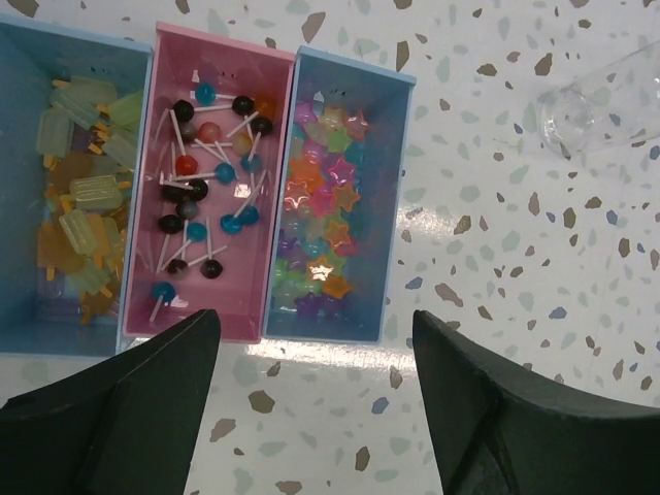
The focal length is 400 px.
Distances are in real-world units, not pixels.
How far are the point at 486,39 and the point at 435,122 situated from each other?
0.087 metres

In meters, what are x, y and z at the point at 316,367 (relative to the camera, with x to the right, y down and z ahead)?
(-0.016, 0.091, 0.314)

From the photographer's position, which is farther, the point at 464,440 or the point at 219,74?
the point at 219,74

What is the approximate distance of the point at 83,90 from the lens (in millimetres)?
251

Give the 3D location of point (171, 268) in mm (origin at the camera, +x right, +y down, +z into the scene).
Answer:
(-112, 12, 273)

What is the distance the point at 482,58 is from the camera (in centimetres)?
33.9

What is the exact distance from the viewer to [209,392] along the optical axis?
0.968ft

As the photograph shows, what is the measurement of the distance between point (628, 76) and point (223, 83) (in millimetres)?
289

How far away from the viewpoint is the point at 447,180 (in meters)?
0.335

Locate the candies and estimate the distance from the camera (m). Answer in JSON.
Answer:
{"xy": [322, 211], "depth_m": 0.298}

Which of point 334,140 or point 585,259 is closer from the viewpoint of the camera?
point 334,140

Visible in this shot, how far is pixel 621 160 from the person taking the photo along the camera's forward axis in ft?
1.245

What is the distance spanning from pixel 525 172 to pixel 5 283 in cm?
38.5

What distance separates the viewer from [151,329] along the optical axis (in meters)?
0.223

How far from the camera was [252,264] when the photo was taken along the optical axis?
0.979ft

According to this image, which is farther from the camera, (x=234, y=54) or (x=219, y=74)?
(x=219, y=74)

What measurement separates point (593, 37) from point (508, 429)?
42.6 centimetres

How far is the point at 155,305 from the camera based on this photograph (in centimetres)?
26.5
